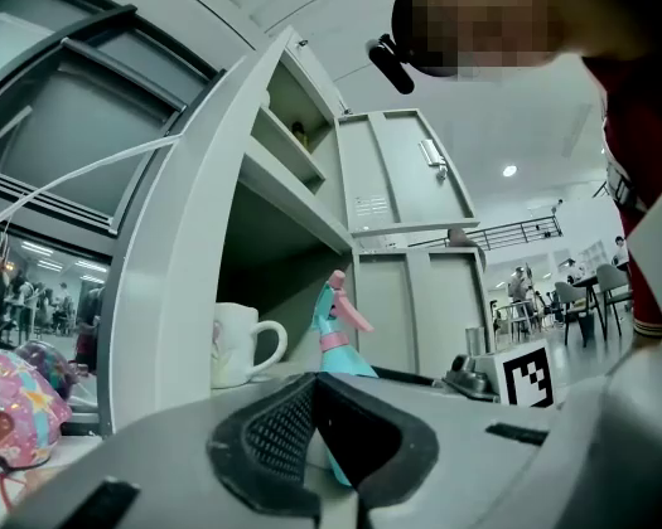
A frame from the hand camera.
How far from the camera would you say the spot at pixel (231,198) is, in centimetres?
12.5 cm

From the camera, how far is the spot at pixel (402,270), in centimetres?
34.6 cm

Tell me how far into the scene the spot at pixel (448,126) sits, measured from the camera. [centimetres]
329.4 cm

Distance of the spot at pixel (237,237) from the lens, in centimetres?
33.5 cm

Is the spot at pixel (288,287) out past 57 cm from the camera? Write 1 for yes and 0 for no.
0

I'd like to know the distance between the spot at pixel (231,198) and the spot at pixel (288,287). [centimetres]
31.2 cm

